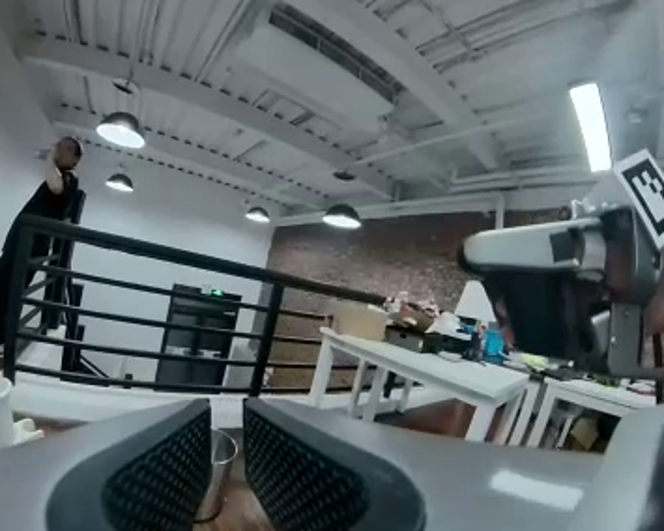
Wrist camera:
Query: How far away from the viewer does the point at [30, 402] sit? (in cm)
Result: ~76.3 cm
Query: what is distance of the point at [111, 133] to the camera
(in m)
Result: ~2.032 m
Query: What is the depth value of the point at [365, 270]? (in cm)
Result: ~535.3 cm
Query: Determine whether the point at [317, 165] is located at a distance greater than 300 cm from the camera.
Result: yes
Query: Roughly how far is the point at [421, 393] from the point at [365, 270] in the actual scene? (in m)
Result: ~2.698 m
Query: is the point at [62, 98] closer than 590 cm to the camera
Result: yes
